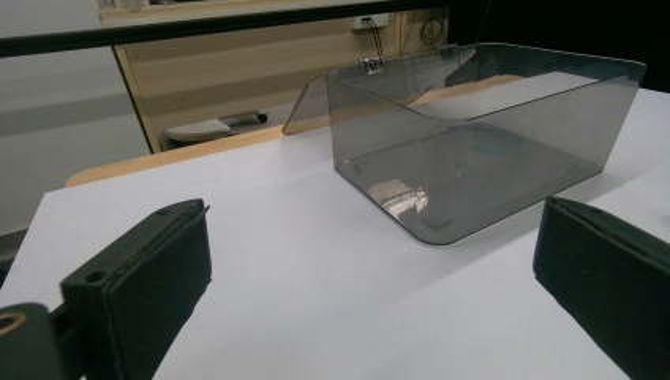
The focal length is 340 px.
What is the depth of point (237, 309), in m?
0.213
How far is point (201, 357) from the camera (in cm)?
18.6
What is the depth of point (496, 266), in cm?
23.2
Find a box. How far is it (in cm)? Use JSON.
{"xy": [478, 127], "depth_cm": 20.6}
